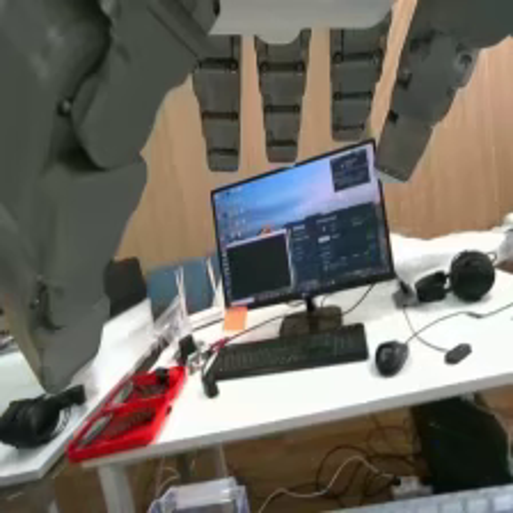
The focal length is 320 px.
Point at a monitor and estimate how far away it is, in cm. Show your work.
Location: (314, 227)
Opposite edges: (219, 242), (383, 211)
Size in the image = sqrt((383 - 219)^2 + (242 - 211)^2) = 167 px
Physical size ≈ 53.4 cm
Depth = focal length * physical size / size in the image = 320 * 53.4 / 167 = 102.3 cm
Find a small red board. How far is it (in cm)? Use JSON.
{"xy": [133, 413], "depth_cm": 79.3}
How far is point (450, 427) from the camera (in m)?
0.915
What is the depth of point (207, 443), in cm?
67.1
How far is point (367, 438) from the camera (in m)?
1.703
